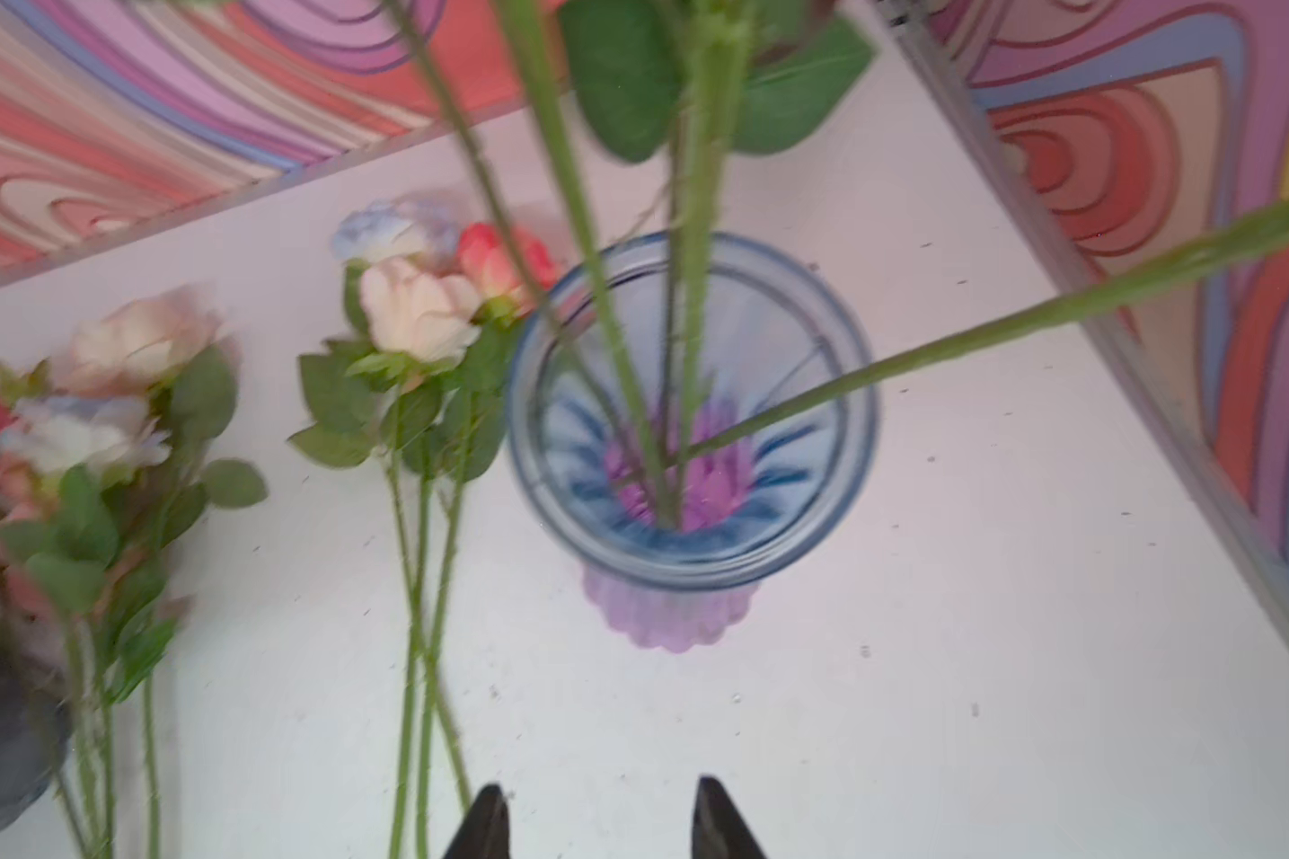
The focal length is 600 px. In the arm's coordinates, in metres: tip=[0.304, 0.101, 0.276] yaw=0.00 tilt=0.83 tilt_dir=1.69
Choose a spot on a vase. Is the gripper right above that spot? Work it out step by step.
Vase: at (634, 554)
Where the gripper would land: (646, 738)
Offset right in the picture ≈ 0.006 m
Offset up in the picture ≈ 0.050 m
Picture right, in the arm's axes = (cos(yaw), sin(yaw)) = (cos(0.00), sin(0.00)) = (1.000, 0.000)
Picture up, in the arm's axes = (-sin(yaw), cos(yaw)) = (0.000, 1.000)
Move = offset right × picture right + offset up × picture up = 0.006 × (1.000, 0.000) + 0.050 × (0.000, 1.000) = (0.006, 0.050) m
New position = tip + move = (0.304, 0.101) + (0.006, 0.050) = (0.310, 0.151) m
Length of the move = √(0.006² + 0.050²) = 0.050 m
Lined up (within 0.02 m)? 0.050 ≥ 0.02, so no
